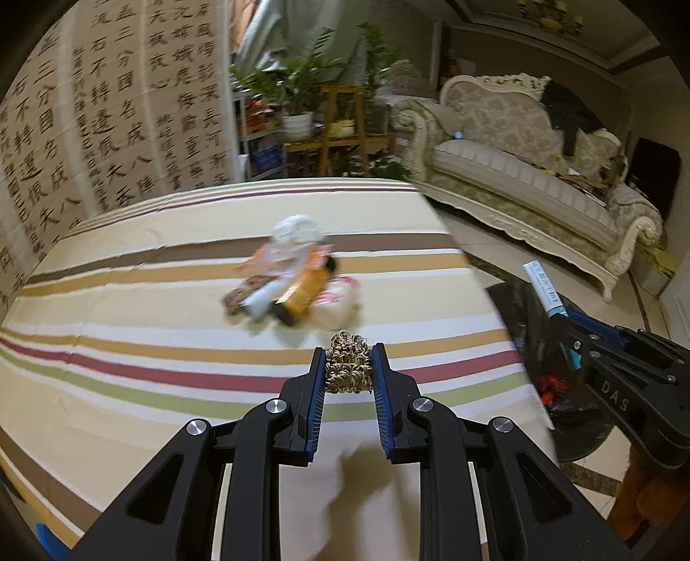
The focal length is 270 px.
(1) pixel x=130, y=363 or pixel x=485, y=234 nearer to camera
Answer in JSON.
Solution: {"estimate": "pixel x=130, y=363"}
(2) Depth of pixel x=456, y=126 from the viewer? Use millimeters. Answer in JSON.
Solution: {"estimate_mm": 1510}
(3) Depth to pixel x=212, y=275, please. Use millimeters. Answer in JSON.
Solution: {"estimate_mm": 224}
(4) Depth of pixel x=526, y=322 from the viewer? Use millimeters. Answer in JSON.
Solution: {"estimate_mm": 325}
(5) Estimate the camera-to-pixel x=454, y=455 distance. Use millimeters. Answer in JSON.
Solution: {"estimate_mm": 55}
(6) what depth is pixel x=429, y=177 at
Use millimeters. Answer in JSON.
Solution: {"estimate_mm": 1471}
